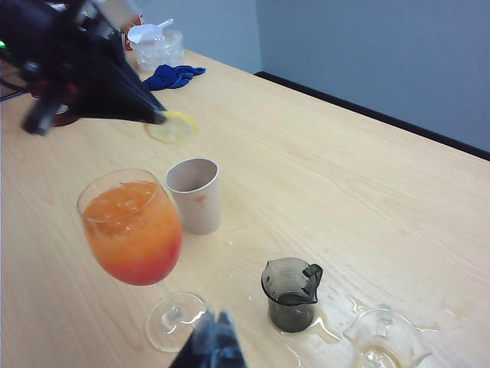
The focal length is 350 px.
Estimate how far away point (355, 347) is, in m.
0.366
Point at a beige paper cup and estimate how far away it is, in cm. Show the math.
Location: (191, 180)
Edges: (191, 159), (194, 232)
Apparent span = √((194 - 191)² + (232 - 159)²) = 73 px
Actual span ≈ 10.7 cm
Distance = focal length · actual span / apparent span = 350 · 10.7 / 73 = 51.3 cm
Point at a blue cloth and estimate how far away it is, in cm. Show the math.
Location: (167, 77)
Edges: (146, 79), (204, 72)
Apparent span = √((204 - 146)² + (79 - 72)²) = 58 px
Actual span ≈ 16.0 cm
Distance = focal length · actual span / apparent span = 350 · 16.0 / 58 = 96.6 cm
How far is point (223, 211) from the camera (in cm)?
54.6
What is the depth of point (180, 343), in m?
0.390
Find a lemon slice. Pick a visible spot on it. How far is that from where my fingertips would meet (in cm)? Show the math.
Where the fingertips would meet: at (216, 318), depth ≈ 9.6 cm
Lemon slice: at (179, 126), depth ≈ 34.9 cm
Ahead = object depth - fingertip depth = 34.9 - 9.6 = 25.3 cm
Right of the fingertips ≈ -6.1 cm
Down from the fingertips ≈ -9.3 cm
Total distance = √(ahead² + right² + down²) = √(25.3² + (-6.1)² + (-9.3)²) = 27.6 cm
